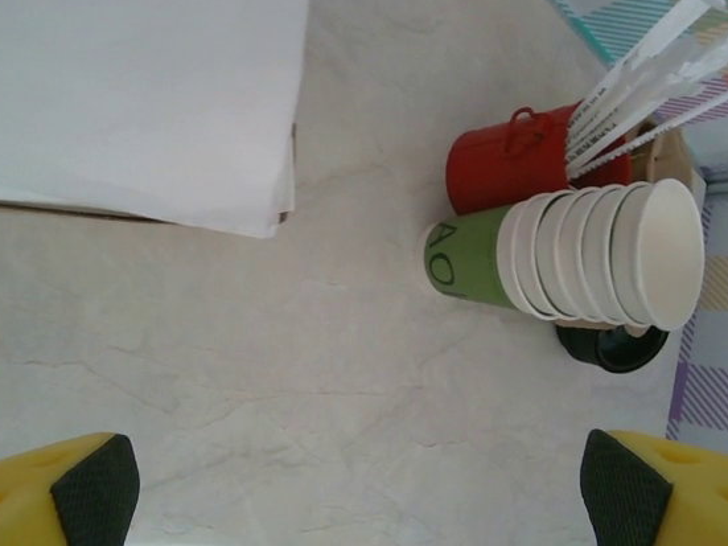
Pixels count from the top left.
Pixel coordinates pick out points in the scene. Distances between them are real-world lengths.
Prompt: Now find how far the point at (655, 310) is from the point at (534, 107). Answer in a sentence.
Response: The distance is about 30.9 centimeters.

Prompt: Can you tell how far the point at (124, 54) is from the camera? Tell me briefly.
Response: 23.8 centimeters, roughly.

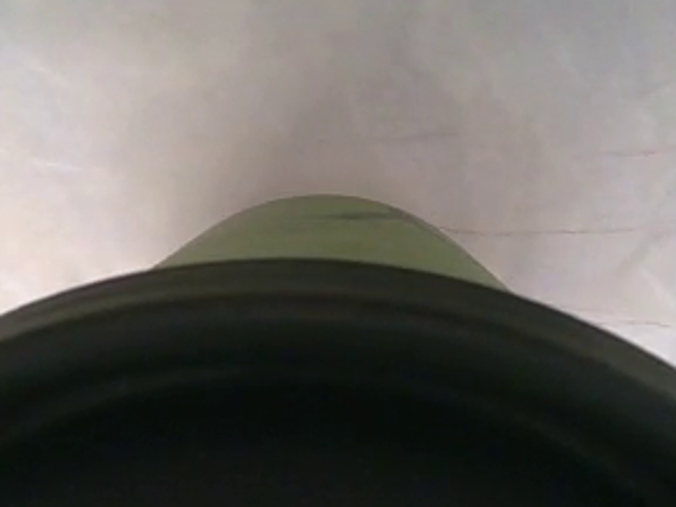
Prompt: Now find how far the point at (529, 68) is from the point at (468, 24). Answer in a sentence.
Response: The distance is about 1.3 centimeters.

Prompt: Can you tell how far the point at (595, 269) is from the camera? Tell me briefly.
Response: 17.3 centimeters, roughly.

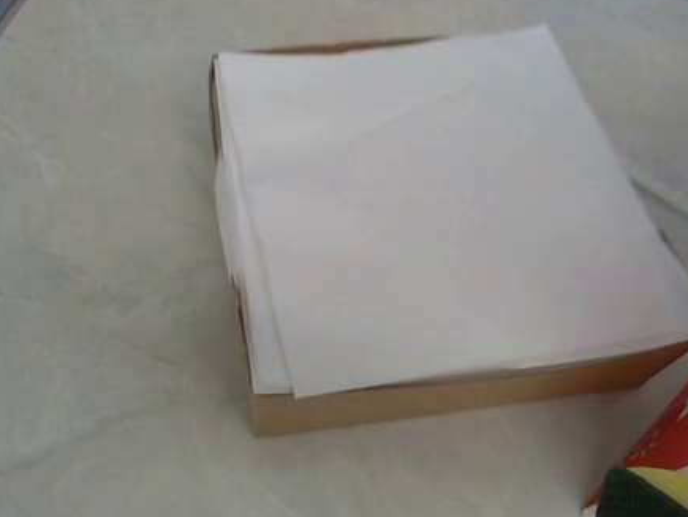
Prompt: Now find how far the point at (280, 302) is from the point at (416, 10). Answer in a sentence.
Response: The distance is about 31.5 centimeters.

Prompt: Can you tell how far the point at (198, 214) is from the camera? Tell me briefly.
Response: 35.9 centimeters, roughly.

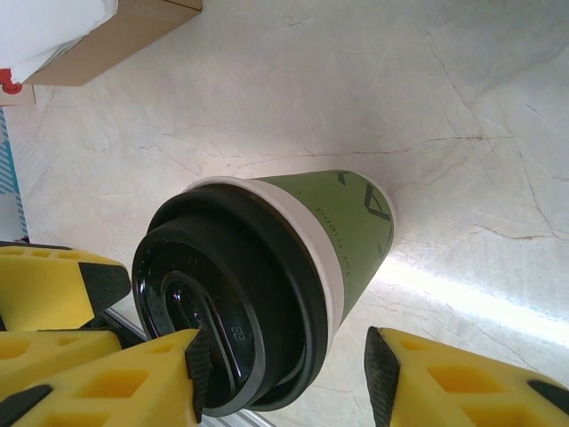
Prompt: Now find how far the point at (471, 249) is from the point at (192, 412). Answer in a sentence.
Response: The distance is about 16.4 centimeters.

Prompt: Can you tell how far the point at (192, 412) is from the camera? Tell me briefly.
Response: 8.0 centimeters, roughly.

